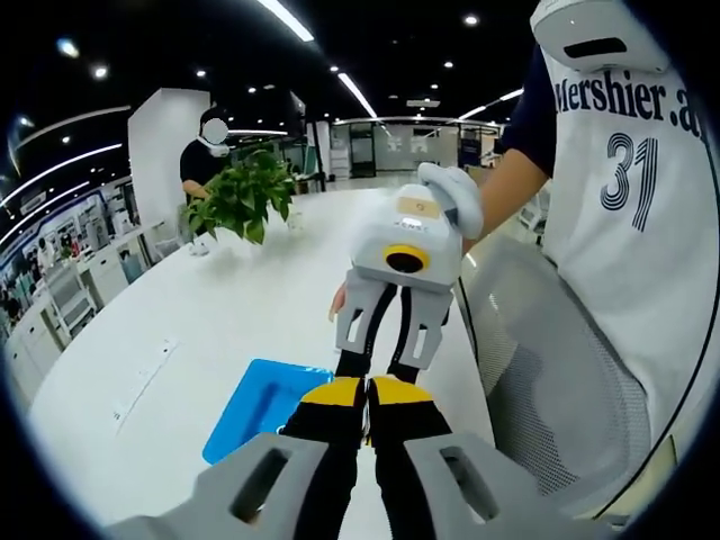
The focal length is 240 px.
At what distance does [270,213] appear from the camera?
1318mm

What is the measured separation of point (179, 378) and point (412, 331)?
16.29 inches

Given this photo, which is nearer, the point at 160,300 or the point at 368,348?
the point at 368,348

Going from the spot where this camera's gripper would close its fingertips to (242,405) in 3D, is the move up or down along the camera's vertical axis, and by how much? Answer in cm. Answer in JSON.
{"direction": "down", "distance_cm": 11.2}

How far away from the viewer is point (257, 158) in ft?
2.106

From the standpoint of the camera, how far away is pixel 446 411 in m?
0.258

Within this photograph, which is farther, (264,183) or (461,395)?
(264,183)

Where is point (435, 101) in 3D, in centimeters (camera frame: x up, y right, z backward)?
(408.8, 171.0, -444.0)

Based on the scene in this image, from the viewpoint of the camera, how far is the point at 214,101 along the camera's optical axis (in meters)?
2.460

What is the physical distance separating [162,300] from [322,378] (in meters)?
0.609

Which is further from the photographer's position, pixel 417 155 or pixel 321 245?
pixel 417 155

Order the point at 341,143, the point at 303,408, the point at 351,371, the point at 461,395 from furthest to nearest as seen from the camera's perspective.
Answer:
the point at 341,143 > the point at 461,395 > the point at 351,371 > the point at 303,408

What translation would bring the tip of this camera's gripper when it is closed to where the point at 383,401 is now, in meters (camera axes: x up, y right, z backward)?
(0.005, 0.004, 0.026)

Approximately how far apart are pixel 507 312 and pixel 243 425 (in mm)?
432

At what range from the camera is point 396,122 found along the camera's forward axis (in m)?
5.063

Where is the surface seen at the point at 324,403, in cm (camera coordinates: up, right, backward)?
(-5.3, -1.6, -8.6)

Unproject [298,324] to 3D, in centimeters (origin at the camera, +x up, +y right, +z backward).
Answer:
(-10.0, -12.6, -43.7)

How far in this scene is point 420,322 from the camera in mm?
171

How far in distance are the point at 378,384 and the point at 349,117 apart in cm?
657.9

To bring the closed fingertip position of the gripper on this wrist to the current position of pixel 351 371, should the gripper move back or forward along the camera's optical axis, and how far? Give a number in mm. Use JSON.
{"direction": "forward", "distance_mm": 48}

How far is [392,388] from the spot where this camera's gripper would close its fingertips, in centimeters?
1.9

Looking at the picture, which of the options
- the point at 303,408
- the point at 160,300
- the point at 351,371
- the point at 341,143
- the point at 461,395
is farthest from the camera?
the point at 341,143

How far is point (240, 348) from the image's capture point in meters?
0.377

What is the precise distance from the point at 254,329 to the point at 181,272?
53.2 cm

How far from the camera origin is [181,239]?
74.64 inches

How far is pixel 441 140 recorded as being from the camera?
5.194 m

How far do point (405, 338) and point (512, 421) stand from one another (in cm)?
23.1
